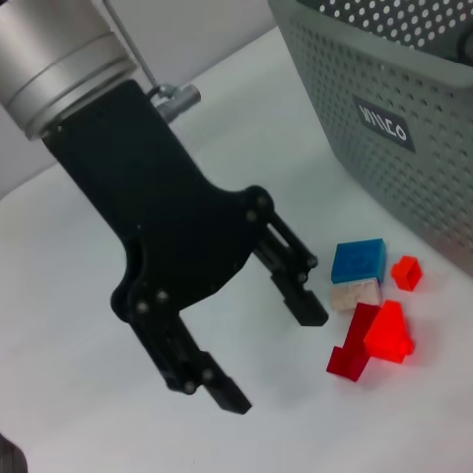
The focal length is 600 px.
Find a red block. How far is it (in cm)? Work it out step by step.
Pixel: (406, 273)
Edges: (397, 284), (418, 262)
Span in pixels = √((418 − 397)² + (284 − 262)²) = 30 px
Real span ≈ 1.8 cm
Depth = focal length × real span / span in pixels = 600 × 1.8 / 30 = 36.0 cm
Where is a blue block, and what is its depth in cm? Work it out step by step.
Pixel: (360, 260)
Edges: (334, 261), (385, 260)
Span in pixels = √((385 − 334)² + (261 − 260)²) = 51 px
Real span ≈ 3.3 cm
Depth = focal length × real span / span in pixels = 600 × 3.3 / 51 = 38.8 cm
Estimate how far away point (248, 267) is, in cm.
44.7
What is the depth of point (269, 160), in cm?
53.7
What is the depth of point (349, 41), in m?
0.29
